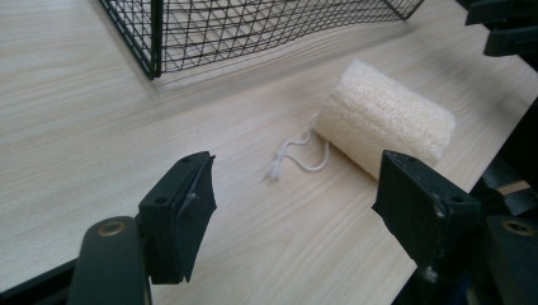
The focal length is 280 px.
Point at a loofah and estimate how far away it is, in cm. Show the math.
Position in the image: (383, 117)
Opposite edges: (331, 94), (437, 161)
Size in pixels = √((437 − 331)² + (161 − 94)²) = 125 px
Actual size ≈ 7.7 cm
Depth = focal length × actual size ÷ size in pixels = 280 × 7.7 ÷ 125 = 17.2 cm
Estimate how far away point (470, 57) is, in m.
0.40
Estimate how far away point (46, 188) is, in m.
0.14
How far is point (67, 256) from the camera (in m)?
0.13
